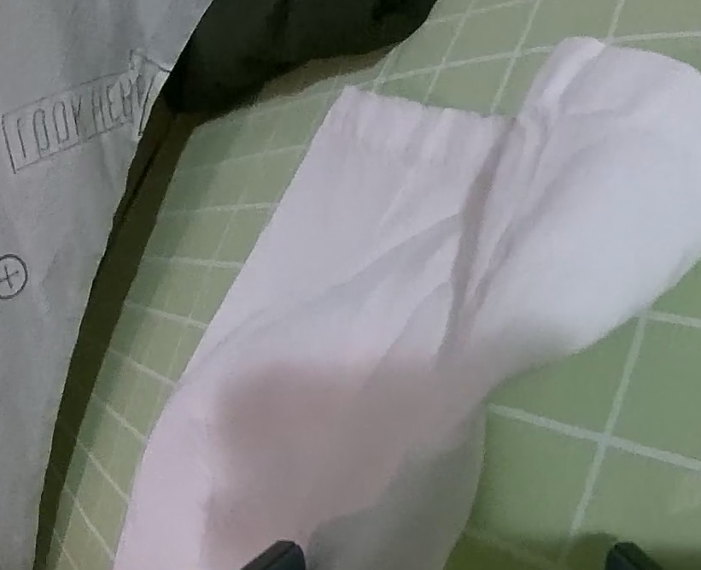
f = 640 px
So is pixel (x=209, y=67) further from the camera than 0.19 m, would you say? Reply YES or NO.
YES
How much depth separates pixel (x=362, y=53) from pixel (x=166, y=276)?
0.072 m
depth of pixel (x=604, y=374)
0.148 m
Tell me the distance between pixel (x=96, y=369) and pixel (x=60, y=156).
0.161 m
